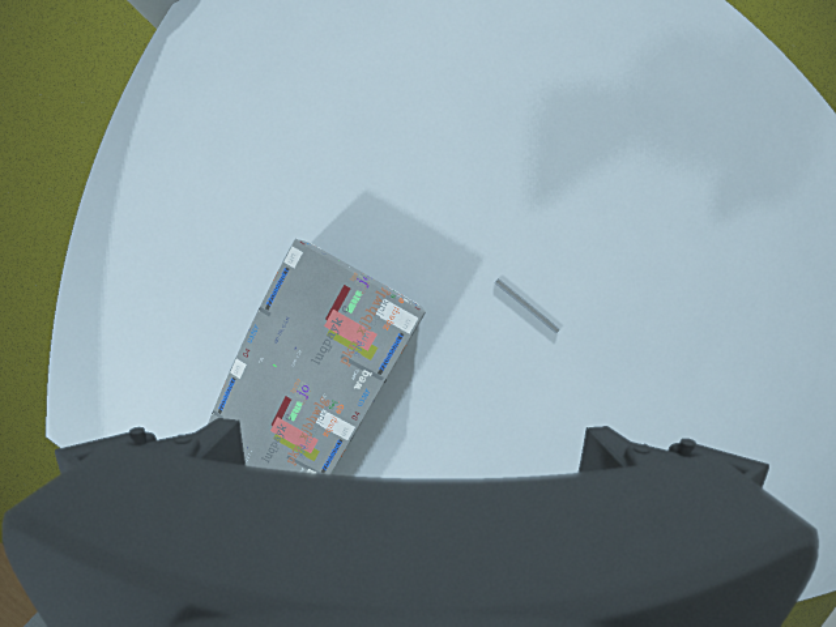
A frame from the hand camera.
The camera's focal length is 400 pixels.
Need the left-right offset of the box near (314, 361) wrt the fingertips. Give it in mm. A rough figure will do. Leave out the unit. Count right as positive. -48
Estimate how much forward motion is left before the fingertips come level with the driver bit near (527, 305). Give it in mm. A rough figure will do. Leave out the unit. 121
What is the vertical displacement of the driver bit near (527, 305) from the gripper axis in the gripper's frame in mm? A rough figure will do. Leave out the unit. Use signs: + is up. 31
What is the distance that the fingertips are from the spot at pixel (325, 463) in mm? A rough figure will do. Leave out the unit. 105
